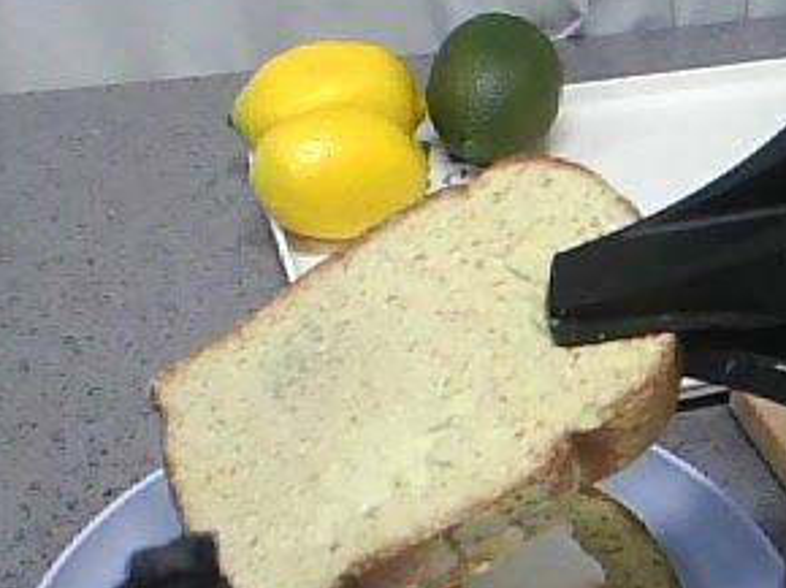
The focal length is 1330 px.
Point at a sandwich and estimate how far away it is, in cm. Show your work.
Location: (388, 448)
Opposite edges: (209, 532), (628, 462)
Size in the image = √((628 - 209)² + (532 - 462)²) = 425 px
True size ≈ 10.3 cm
Depth = focal length · true size / size in the image = 1330 · 10.3 / 425 = 32.2 cm
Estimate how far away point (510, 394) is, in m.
0.31
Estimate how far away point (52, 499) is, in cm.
46.0
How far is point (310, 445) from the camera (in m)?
0.33
